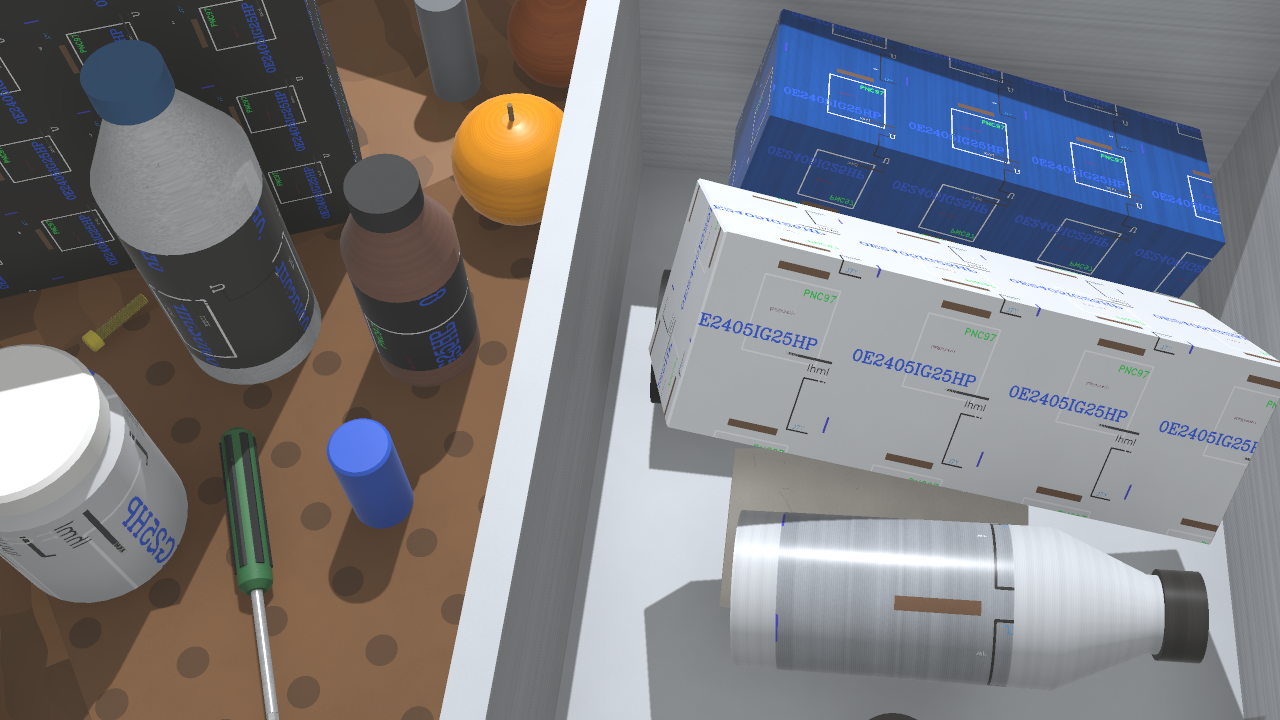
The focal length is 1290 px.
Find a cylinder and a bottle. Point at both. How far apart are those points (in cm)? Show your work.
Cylinder: pixel (370, 473), depth ≈ 52.1 cm
Bottle: pixel (197, 219), depth ≈ 50.1 cm
Gap across the image ≈ 11.9 cm
Depth gap = 52.1 - 50.1 = 2.0 cm
Total distance = sqrt(gap across the image^2 + depth gap^2) = sqrt(11.9^2 + 2.0^2) = 12.1 cm
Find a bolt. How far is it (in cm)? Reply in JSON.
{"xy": [113, 323], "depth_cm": 61.6}
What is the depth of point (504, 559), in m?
0.38
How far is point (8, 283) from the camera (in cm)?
62.4
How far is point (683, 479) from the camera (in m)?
0.57
